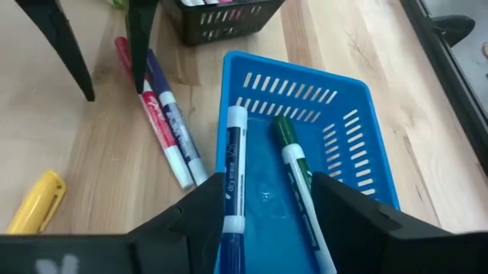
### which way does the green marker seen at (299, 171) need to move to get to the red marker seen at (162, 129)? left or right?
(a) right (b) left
(b)

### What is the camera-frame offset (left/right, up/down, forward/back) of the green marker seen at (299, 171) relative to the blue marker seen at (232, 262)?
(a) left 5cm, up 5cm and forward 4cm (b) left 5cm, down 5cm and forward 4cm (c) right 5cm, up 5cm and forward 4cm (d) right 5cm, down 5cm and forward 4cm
(c)

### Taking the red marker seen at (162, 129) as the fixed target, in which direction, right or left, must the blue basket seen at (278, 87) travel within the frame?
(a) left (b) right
(a)

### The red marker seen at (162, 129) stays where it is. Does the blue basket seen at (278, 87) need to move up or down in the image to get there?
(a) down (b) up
(a)

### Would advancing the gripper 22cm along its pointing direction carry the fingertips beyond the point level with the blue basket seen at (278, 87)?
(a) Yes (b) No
(a)

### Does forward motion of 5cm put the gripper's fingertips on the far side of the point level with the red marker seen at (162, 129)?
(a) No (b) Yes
(a)

